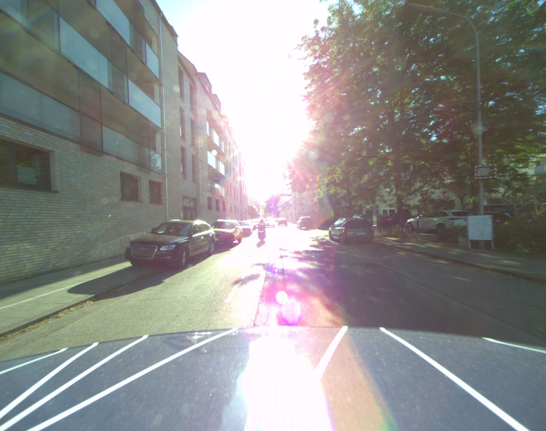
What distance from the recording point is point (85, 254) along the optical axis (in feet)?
24.6

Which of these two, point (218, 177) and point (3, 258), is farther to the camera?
point (218, 177)

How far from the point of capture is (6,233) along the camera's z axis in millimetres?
5398

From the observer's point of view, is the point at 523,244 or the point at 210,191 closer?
the point at 523,244

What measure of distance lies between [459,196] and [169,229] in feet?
137

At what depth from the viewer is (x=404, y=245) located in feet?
32.1

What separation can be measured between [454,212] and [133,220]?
17.8 meters

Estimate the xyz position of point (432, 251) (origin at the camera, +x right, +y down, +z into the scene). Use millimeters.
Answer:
(5926, 1358, 7840)

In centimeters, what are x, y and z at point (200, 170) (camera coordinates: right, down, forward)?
(-635, -387, 1867)

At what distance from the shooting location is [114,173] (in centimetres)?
900

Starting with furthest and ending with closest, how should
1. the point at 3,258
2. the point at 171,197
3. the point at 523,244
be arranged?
the point at 171,197 → the point at 523,244 → the point at 3,258

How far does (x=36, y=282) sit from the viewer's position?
19.6ft

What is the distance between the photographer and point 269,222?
36687 mm

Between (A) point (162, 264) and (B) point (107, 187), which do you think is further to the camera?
(B) point (107, 187)

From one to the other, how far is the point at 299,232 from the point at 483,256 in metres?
16.1

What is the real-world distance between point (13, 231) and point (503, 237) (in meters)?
15.1

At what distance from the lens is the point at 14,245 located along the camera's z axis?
5.54m

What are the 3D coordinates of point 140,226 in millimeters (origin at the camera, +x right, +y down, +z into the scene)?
(-6530, 545, 10449)

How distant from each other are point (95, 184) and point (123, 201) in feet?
5.83

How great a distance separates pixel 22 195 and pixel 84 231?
205cm

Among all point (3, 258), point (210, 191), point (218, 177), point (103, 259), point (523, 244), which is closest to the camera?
point (3, 258)

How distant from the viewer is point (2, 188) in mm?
5556

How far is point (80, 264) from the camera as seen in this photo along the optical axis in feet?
24.0
